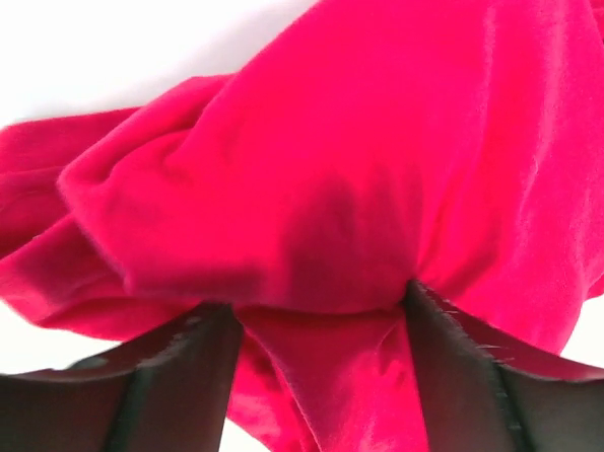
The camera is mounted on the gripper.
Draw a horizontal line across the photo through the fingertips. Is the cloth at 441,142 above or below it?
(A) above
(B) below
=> A
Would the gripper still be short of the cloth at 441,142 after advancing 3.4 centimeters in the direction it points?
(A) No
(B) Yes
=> A
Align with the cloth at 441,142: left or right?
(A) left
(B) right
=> B
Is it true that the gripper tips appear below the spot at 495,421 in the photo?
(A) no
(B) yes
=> A
